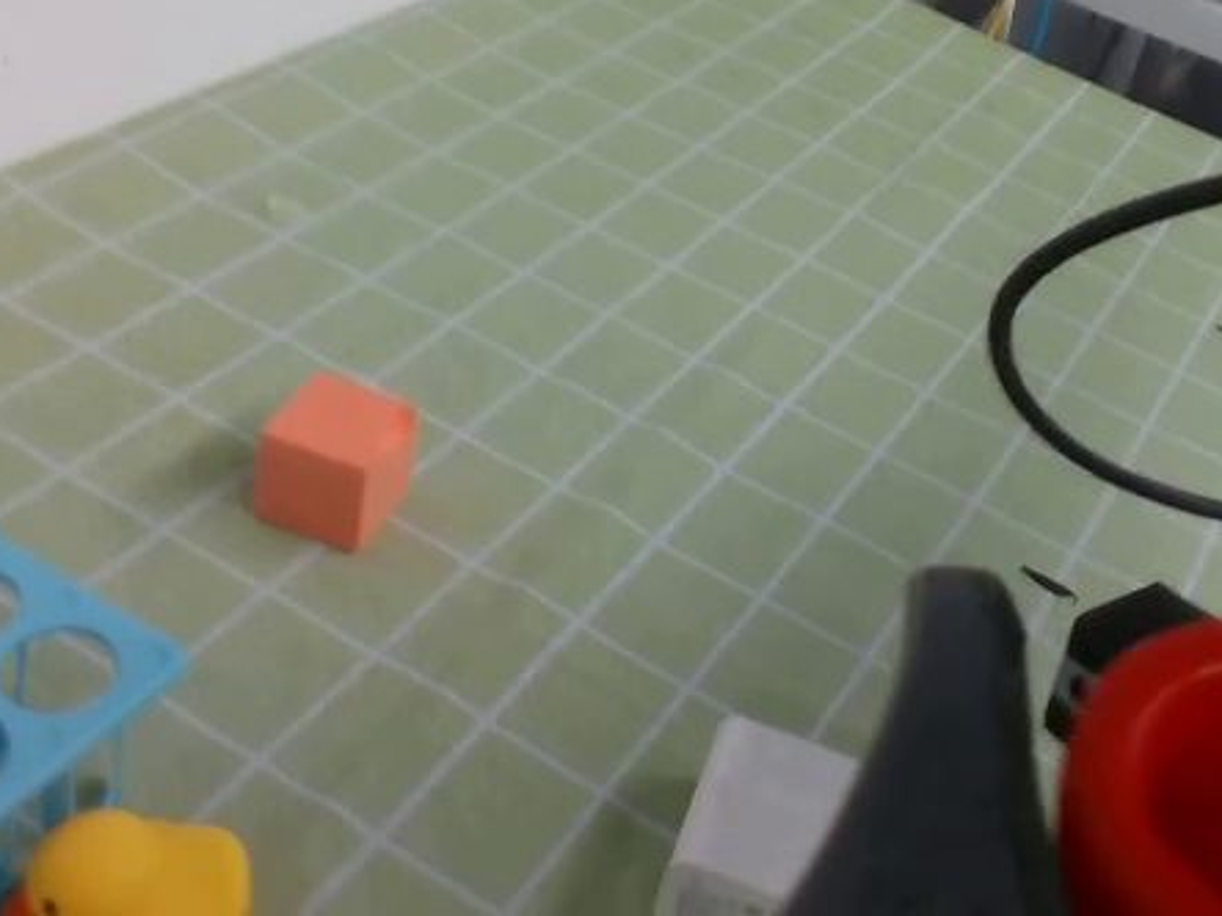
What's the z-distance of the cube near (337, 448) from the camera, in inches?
~19.9 in.

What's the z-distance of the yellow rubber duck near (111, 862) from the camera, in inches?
~14.8 in.

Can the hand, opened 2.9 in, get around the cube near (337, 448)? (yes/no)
Yes.

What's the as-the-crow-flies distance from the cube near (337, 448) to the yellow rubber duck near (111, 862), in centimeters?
~15.2 cm.

